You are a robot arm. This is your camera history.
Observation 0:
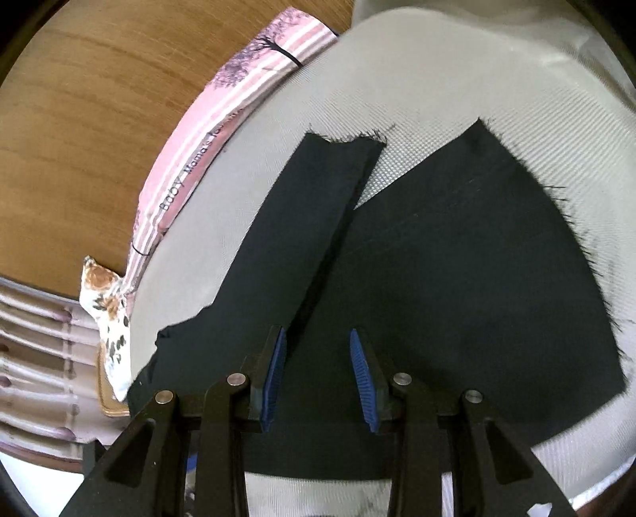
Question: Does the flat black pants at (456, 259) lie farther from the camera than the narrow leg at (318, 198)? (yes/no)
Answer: No

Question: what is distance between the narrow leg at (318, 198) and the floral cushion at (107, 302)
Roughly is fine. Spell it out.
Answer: One hundred thirteen centimetres

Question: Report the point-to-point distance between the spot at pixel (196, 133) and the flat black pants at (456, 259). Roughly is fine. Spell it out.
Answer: Forty-five centimetres

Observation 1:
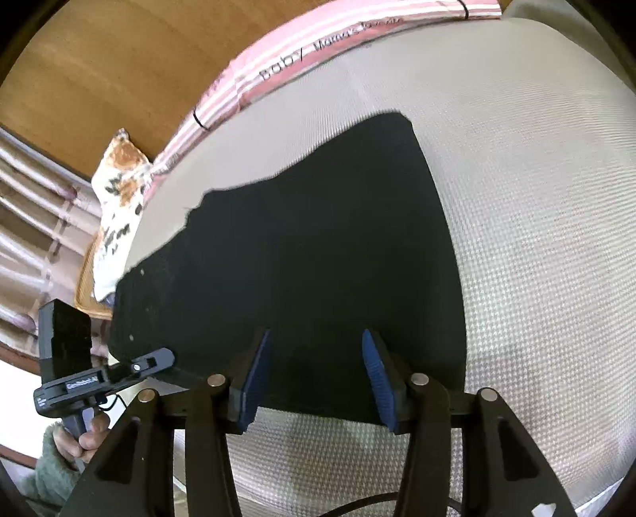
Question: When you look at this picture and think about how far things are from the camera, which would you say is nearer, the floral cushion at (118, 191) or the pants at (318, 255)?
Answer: The pants

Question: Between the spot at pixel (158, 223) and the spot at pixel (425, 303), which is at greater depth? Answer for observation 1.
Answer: The spot at pixel (158, 223)

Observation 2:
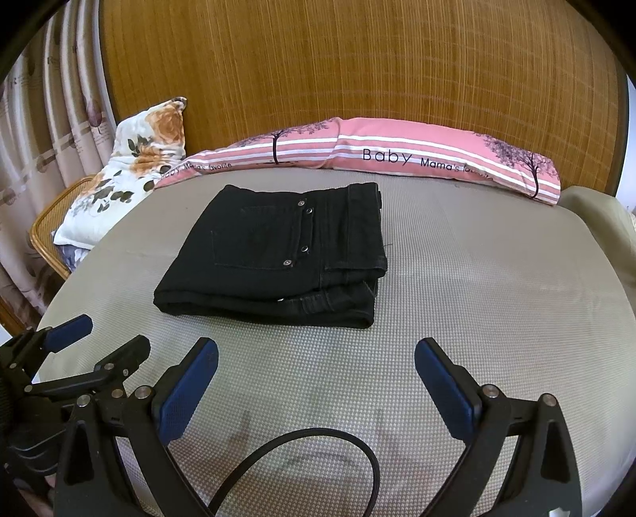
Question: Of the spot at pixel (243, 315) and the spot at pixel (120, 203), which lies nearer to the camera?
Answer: The spot at pixel (243, 315)

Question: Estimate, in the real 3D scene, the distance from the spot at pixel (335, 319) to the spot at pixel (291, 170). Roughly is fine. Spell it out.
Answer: Thirty-nine centimetres

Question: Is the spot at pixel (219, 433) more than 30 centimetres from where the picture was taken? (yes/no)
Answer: No

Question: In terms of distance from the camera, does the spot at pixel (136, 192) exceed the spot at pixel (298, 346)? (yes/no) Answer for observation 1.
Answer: Yes

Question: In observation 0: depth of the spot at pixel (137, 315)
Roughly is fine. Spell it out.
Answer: Sixty-two centimetres

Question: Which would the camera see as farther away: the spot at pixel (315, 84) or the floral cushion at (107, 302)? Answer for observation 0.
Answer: The floral cushion at (107, 302)

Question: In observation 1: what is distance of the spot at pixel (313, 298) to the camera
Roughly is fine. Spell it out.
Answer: Fourteen centimetres

